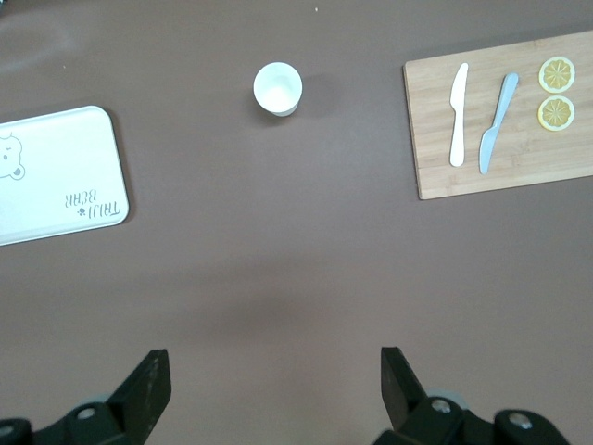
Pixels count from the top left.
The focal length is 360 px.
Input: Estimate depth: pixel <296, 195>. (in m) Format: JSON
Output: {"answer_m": 0.651}
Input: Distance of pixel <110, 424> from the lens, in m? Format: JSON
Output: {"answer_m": 0.099}
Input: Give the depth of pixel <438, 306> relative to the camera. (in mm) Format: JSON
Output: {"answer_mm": 654}
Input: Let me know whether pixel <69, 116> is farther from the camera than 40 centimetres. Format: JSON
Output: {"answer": true}
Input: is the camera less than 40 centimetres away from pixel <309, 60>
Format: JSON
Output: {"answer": false}
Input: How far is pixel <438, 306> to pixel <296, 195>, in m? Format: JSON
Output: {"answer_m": 0.331}
